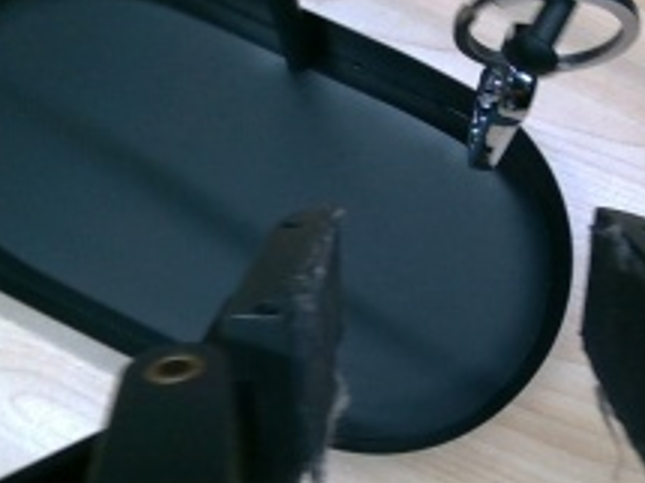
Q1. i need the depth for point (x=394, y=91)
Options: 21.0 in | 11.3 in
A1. 11.3 in

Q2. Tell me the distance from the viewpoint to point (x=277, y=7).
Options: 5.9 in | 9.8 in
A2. 9.8 in

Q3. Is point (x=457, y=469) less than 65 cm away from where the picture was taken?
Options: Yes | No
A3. Yes

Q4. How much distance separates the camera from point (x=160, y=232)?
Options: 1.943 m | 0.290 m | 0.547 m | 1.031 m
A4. 0.290 m

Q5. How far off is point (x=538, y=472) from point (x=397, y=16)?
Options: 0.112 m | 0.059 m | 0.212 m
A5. 0.212 m

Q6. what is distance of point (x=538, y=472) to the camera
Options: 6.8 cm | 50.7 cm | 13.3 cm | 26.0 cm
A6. 26.0 cm

